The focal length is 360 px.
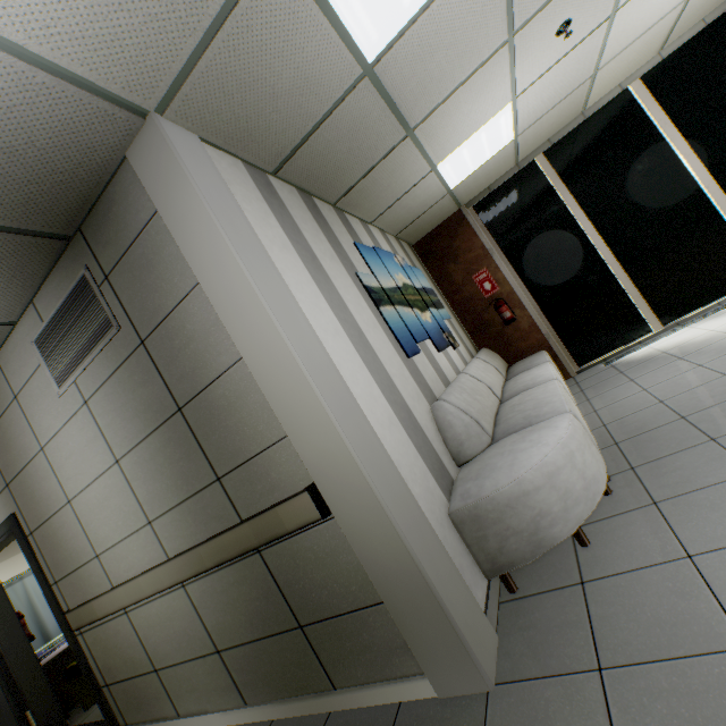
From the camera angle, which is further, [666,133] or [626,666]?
[666,133]

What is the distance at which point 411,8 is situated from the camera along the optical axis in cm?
220

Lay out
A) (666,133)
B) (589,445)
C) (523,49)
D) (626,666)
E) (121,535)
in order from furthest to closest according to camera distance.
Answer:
(666,133)
(523,49)
(121,535)
(589,445)
(626,666)

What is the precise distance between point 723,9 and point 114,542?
8736 millimetres

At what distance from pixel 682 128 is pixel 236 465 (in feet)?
22.8

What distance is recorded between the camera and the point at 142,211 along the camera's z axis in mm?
2096

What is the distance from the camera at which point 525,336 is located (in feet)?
19.6

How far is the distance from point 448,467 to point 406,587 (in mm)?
1021

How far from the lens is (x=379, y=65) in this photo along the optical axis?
8.05 ft

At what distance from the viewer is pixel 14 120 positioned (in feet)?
5.31

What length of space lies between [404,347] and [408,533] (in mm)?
1708

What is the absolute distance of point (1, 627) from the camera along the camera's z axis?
3.98 metres

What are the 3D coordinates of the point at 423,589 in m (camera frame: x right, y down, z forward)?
(0.29, 1.06, 1.71)

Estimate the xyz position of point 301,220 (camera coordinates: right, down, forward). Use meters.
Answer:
(-0.49, -1.13, 2.88)

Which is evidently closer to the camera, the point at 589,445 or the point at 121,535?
the point at 589,445

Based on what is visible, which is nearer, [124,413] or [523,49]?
[124,413]

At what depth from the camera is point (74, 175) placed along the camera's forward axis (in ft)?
6.53

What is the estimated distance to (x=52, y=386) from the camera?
2.73 meters

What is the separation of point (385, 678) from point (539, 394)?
96.6 inches

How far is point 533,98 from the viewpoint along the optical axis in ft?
13.2

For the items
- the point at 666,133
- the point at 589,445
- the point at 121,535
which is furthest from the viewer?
the point at 666,133

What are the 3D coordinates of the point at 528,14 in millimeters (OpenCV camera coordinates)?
(1270, -2684, 2793)

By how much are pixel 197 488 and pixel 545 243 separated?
5939mm
